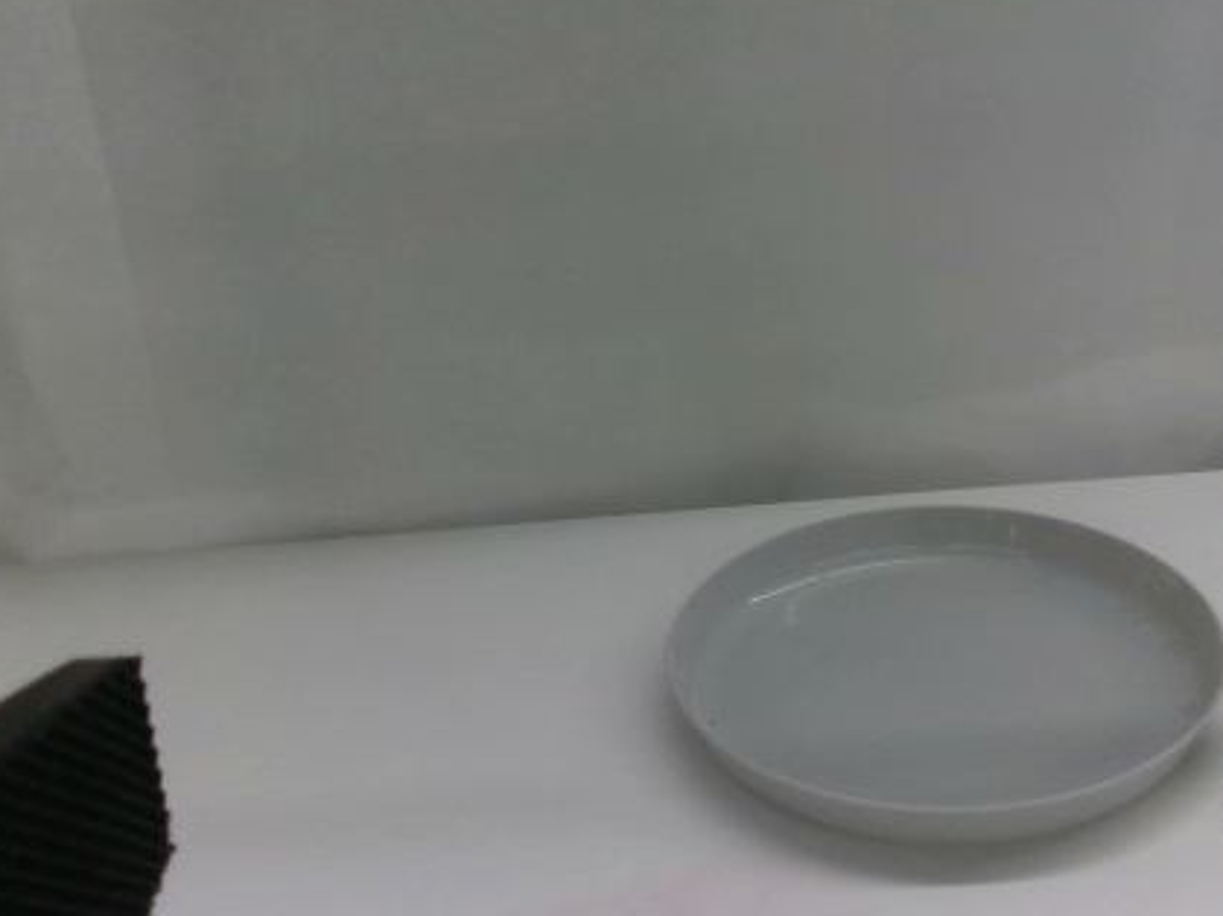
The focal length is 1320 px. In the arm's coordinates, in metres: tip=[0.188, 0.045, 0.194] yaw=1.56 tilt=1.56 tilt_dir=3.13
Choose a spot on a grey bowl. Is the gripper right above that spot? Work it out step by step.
Grey bowl: at (950, 660)
Where the gripper would land: below the image
Error right in the image ~ 0.085 m
Error up in the image ~ 0.303 m
Image right, in the arm's axes = (cos(yaw), sin(yaw)) = (cos(1.56), sin(1.56)) = (0.011, 1.000)
Image up, in the arm's axes = (-sin(yaw), cos(yaw)) = (-1.000, 0.011)
Move = error right * image right + error up * image up = 0.085 * (0.011, 1.000) + 0.303 * (-1.000, 0.011) = (-0.302, 0.088) m
Target = tip + move = (0.188, 0.045) + (-0.302, 0.088) = (-0.114, 0.133) m
Length of the move = sqrt((-0.302)**2 + 0.088**2) = 0.315 m
Lined up (within 0.02 m)? 0.315 >= 0.02, so no
